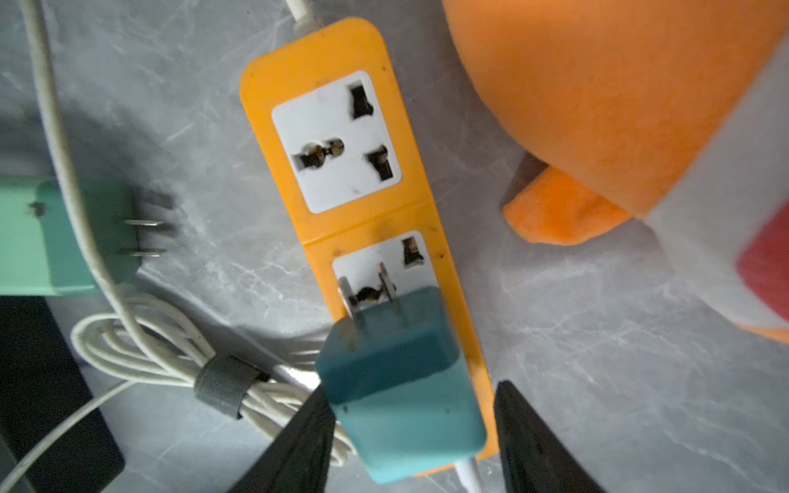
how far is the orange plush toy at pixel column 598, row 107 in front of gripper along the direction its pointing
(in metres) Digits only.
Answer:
0.014
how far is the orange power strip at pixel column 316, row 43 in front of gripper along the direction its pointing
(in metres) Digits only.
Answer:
0.037
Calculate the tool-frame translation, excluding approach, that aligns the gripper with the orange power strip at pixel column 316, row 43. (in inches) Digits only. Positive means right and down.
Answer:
-1.1, -3.9
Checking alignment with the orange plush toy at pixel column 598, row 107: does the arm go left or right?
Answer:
right
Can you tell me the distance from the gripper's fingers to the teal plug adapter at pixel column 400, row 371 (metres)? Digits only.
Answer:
0.025
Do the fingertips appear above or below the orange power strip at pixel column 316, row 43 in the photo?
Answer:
below
